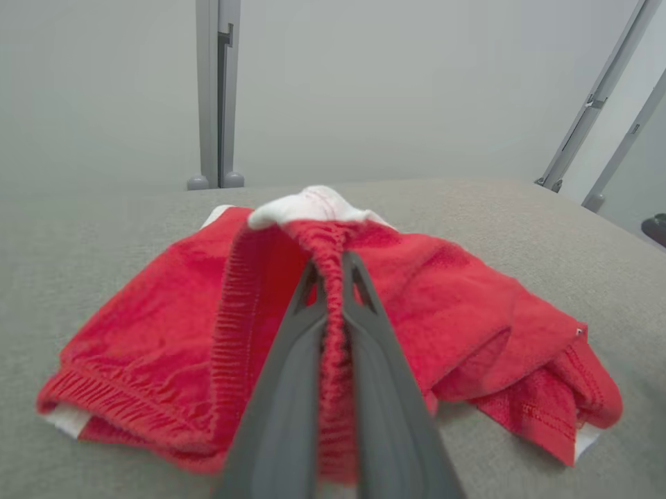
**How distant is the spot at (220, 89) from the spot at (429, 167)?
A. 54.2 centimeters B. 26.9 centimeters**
A. 54.2 centimeters

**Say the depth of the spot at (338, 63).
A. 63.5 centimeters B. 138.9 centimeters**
A. 63.5 centimeters

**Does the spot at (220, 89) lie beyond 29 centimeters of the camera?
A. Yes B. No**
A. Yes

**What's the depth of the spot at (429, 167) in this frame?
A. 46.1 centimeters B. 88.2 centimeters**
B. 88.2 centimeters

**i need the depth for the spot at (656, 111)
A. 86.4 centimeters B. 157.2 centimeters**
A. 86.4 centimeters

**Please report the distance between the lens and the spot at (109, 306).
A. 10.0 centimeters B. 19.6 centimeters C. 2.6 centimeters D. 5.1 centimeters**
B. 19.6 centimeters

